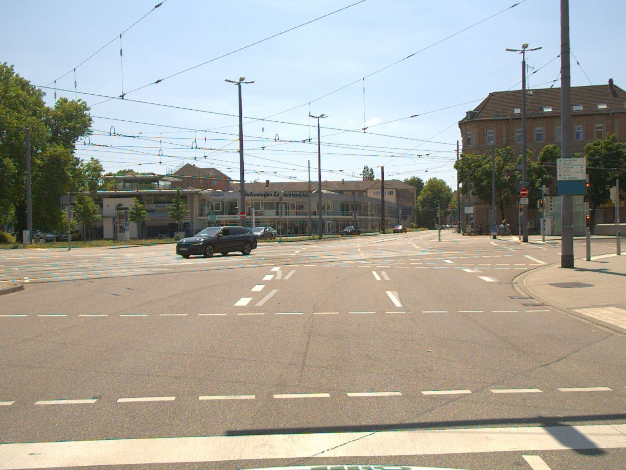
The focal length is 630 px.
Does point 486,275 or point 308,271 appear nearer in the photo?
point 486,275

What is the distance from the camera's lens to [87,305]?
12.9 meters

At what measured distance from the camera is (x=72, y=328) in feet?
32.5

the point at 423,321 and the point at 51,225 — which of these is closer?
the point at 423,321

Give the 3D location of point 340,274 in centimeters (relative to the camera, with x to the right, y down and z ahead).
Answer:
(91, 121, 2048)

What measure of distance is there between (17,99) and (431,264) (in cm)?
6092

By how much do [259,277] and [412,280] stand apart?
4.59 meters

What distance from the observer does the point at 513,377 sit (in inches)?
258

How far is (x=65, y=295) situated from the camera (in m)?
14.6

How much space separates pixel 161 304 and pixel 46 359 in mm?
5532

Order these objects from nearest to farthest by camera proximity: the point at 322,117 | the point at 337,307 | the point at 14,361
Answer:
the point at 14,361, the point at 337,307, the point at 322,117

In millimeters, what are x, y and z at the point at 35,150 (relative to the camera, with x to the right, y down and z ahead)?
(-29337, -8518, 67458)

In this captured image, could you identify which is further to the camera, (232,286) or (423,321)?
(232,286)

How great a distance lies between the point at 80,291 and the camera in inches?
616

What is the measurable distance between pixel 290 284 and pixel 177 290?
10.3 feet

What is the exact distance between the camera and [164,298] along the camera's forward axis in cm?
1417

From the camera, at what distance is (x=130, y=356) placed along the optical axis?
7.71 meters

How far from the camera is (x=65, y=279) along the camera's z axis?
61.5 ft

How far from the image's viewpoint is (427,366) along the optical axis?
7095mm

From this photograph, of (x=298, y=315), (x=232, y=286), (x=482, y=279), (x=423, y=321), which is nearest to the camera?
(x=423, y=321)

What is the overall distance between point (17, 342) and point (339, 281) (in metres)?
10.7

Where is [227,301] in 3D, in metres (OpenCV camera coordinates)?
(-1.84, 1.37, 13.74)

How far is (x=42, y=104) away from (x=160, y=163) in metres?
44.7
